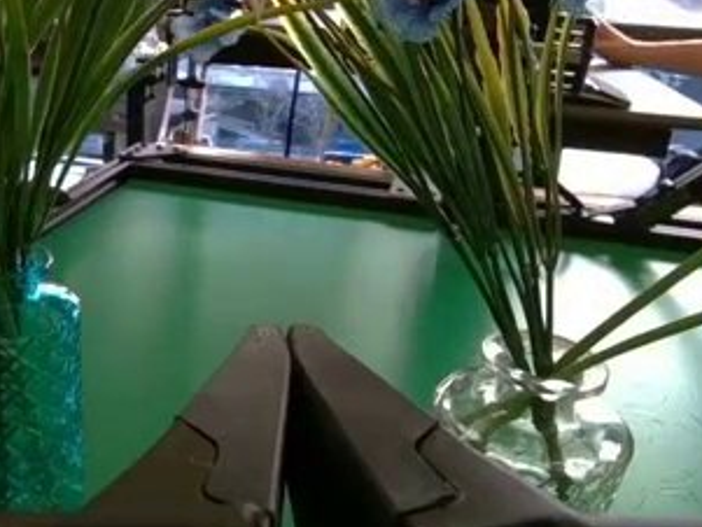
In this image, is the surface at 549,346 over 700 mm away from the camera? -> No
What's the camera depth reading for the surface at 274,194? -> Approximately 833 mm
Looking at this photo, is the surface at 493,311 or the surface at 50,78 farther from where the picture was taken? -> The surface at 493,311
